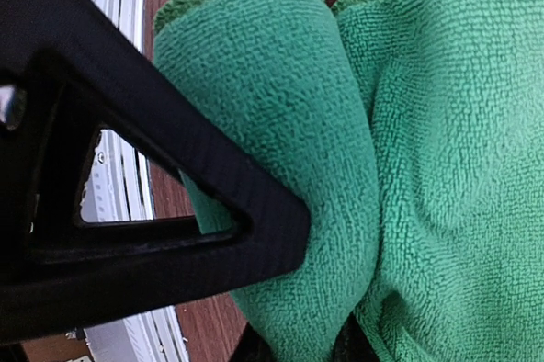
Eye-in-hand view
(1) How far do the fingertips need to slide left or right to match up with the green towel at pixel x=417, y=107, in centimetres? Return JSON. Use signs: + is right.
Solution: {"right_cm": 2.8}
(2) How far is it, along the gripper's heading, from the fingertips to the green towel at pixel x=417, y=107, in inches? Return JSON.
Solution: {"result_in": 0.3}
